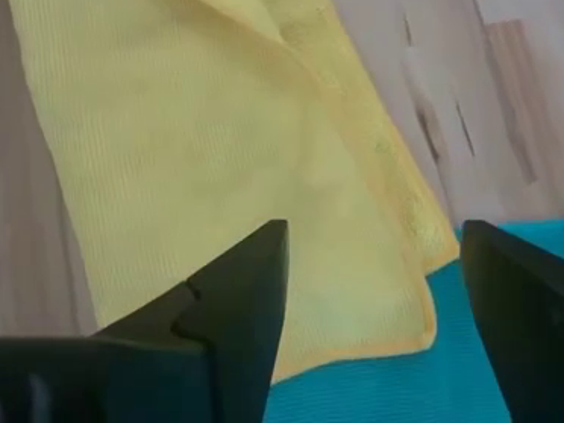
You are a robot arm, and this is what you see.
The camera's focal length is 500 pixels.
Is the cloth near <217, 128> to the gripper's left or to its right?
left
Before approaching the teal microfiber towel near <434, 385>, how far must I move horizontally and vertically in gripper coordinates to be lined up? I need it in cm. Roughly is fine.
4 cm to the right and 12 cm down
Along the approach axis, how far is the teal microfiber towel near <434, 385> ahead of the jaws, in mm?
74 mm
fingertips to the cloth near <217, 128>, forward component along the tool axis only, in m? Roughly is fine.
0.13 m
